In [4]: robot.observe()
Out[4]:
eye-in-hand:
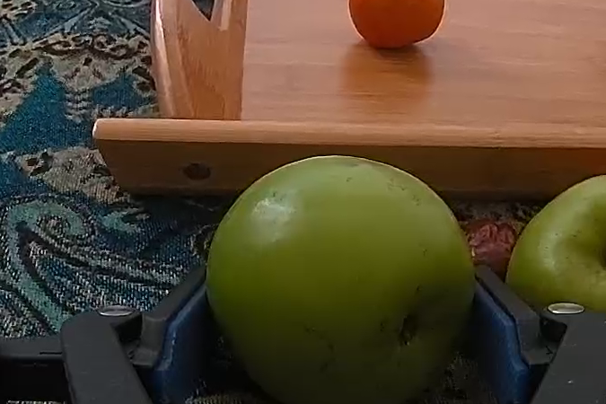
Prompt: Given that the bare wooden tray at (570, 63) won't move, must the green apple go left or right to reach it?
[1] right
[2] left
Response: 1

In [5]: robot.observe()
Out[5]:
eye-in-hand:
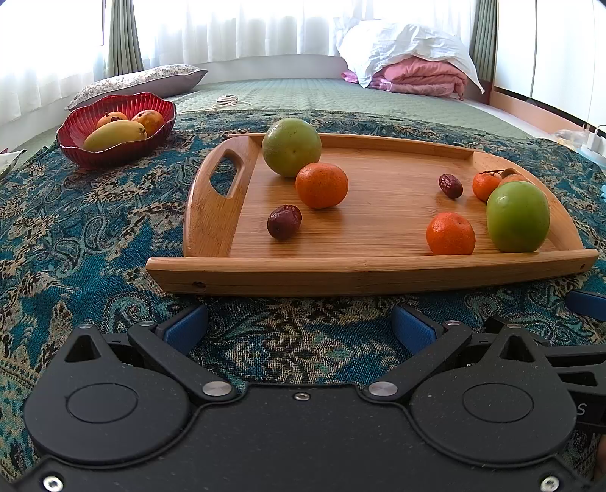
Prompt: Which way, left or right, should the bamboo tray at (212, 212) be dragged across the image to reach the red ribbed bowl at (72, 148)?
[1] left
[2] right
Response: 1

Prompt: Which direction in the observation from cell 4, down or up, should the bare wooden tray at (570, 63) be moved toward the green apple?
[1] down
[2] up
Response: 1

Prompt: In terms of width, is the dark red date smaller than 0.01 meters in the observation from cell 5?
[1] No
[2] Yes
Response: 1

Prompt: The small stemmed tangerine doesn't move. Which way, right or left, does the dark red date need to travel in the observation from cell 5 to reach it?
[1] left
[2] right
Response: 2

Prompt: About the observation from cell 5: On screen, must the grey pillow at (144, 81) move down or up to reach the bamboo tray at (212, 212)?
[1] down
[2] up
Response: 1

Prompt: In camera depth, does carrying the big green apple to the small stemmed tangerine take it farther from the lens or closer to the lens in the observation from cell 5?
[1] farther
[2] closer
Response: 1

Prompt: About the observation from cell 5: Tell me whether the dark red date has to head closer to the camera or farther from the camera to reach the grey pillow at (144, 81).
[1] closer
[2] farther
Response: 2

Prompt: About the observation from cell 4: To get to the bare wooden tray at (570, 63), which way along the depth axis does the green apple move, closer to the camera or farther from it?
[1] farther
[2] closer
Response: 1

